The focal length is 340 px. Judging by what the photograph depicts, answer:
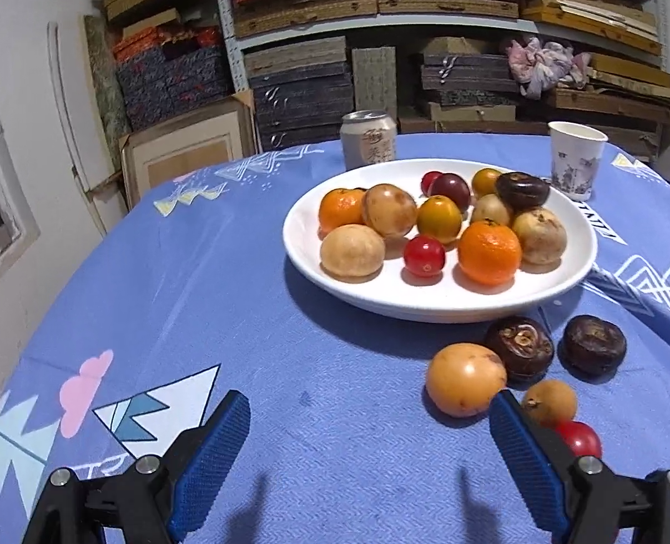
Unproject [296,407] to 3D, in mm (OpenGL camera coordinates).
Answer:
(-22, -74, -179)

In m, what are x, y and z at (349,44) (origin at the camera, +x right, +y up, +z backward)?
(0.035, 0.903, -1.136)

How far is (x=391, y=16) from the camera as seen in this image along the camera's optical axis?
983mm

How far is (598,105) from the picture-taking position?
926 mm

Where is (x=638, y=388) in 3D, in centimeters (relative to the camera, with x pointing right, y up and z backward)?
(18.1, -6.6, -13.5)

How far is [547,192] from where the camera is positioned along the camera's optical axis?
0.224 meters

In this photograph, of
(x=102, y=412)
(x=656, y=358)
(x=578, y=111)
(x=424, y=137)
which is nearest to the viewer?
(x=656, y=358)

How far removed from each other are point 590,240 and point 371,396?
0.651 feet

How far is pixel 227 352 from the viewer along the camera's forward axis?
0.223 metres

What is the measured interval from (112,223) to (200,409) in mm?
1483

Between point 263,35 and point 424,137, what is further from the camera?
point 263,35

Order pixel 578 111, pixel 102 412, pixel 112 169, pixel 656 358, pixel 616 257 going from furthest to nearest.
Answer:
pixel 112 169 > pixel 578 111 > pixel 616 257 > pixel 102 412 > pixel 656 358

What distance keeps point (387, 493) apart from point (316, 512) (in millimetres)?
34

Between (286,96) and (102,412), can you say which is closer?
(102,412)

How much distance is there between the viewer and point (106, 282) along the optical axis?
1.106 feet

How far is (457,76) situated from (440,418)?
131.8cm

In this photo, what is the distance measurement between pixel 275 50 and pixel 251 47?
0.101 metres

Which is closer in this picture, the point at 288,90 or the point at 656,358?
the point at 656,358

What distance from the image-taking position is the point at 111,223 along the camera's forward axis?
4.262 ft

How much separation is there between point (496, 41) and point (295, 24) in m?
0.802

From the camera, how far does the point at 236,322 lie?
246 mm

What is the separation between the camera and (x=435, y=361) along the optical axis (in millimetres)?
159

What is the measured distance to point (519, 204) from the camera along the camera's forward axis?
0.227 metres
